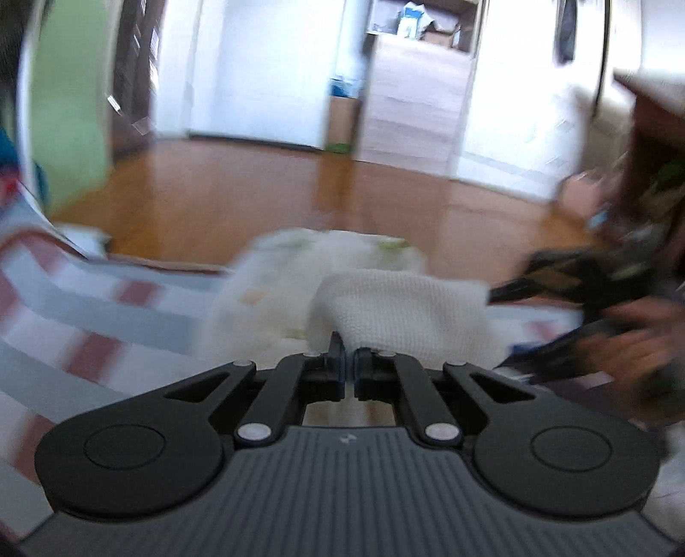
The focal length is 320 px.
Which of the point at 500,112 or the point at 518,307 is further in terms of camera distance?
the point at 500,112

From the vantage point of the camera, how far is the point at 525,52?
1.066 meters

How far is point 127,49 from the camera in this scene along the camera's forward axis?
4.332ft

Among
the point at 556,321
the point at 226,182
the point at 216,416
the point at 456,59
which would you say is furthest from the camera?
the point at 456,59

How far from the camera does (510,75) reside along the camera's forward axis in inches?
44.69

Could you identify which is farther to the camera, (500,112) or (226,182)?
(500,112)

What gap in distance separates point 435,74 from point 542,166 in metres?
0.703

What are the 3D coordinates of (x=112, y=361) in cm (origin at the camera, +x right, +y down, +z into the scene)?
(-26.1, 9.3, 27.0)

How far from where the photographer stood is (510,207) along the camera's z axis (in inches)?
41.00

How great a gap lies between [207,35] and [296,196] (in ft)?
4.147

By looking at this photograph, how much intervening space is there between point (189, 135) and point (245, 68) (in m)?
0.490

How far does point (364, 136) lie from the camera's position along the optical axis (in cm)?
133.1

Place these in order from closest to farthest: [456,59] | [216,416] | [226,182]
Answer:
[216,416]
[226,182]
[456,59]

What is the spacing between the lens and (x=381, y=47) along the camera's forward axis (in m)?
1.120

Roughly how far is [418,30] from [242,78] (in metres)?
0.868

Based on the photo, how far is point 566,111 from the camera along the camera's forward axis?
3.896ft

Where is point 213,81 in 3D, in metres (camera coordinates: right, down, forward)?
(-0.699, -1.004, 1.304)

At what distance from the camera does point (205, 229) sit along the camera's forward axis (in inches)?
22.60

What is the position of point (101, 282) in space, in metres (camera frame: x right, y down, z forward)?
(-0.373, 0.009, 0.373)

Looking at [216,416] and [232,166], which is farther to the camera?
[232,166]

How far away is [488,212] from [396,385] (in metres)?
0.952

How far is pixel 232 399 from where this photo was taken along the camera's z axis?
0.252ft

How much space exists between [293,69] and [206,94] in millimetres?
487
